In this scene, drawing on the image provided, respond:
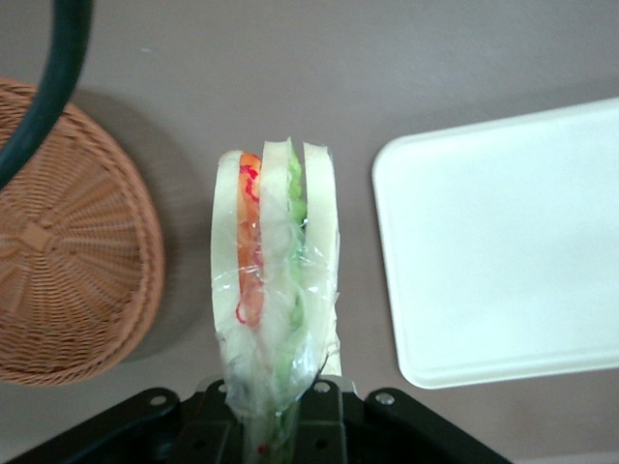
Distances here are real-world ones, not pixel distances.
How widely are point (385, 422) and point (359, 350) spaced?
0.317 metres

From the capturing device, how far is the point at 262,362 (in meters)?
0.113

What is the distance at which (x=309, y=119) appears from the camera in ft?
1.152

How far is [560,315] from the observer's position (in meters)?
0.382

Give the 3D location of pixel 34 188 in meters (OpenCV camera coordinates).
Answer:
(-0.270, -0.047, 0.362)

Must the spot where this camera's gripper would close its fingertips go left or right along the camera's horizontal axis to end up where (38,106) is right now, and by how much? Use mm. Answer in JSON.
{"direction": "left", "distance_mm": 67}

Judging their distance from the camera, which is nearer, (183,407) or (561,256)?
(183,407)

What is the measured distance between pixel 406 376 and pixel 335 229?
325mm

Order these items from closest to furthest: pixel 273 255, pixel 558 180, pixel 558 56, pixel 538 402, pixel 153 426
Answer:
pixel 153 426
pixel 273 255
pixel 558 56
pixel 558 180
pixel 538 402

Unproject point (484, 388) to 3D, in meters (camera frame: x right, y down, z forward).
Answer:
(0.189, 0.166, 0.409)

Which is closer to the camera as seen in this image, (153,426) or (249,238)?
(153,426)

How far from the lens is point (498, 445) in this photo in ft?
1.400

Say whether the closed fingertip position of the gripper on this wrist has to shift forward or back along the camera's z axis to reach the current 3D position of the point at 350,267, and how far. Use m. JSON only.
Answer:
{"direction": "forward", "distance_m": 0.221}

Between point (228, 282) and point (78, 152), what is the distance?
1.043 ft

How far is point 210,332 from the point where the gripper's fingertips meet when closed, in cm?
27.0

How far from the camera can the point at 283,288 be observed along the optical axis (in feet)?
0.391

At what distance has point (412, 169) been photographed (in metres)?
0.353

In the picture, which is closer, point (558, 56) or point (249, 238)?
point (249, 238)

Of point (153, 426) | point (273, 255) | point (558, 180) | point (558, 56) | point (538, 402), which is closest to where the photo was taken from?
point (153, 426)

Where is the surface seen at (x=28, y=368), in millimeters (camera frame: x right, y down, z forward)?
(-289, 134, 380)

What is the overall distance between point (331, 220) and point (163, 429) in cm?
8.2

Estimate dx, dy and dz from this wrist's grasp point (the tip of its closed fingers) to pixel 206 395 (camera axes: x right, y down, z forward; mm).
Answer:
(-20, -4, -51)

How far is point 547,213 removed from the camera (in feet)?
1.171

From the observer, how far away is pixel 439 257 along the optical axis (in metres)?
0.373

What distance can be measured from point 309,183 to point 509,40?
0.293 m

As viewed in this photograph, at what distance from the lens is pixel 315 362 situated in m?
0.117

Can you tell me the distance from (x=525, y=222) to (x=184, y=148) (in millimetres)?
338
